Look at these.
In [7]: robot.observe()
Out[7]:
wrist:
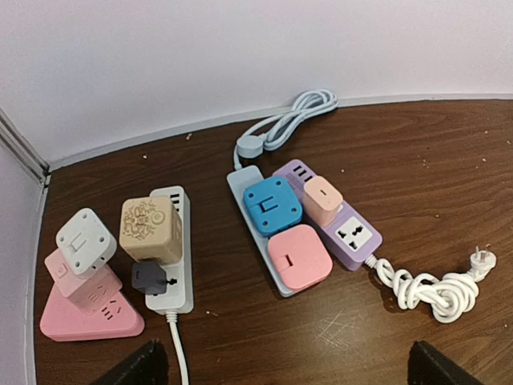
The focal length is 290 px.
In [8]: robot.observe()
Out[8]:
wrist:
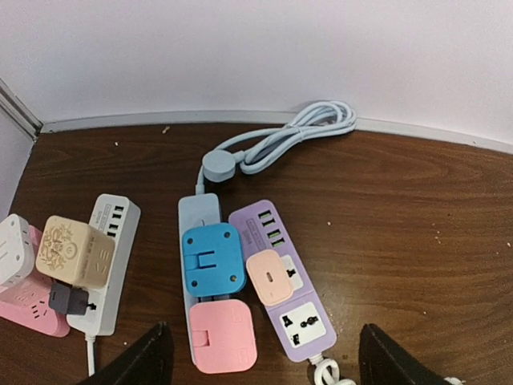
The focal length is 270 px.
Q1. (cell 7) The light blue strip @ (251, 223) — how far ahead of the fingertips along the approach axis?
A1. Roughly 24.1 centimeters

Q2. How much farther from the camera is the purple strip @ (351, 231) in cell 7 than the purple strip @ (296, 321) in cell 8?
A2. 11.0 centimeters

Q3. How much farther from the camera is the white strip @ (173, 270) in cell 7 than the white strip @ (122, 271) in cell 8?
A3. 4.1 centimeters

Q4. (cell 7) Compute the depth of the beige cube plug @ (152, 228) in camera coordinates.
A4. Roughly 26.8 centimeters

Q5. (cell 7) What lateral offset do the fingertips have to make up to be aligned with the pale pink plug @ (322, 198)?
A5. Right by 3.7 centimeters

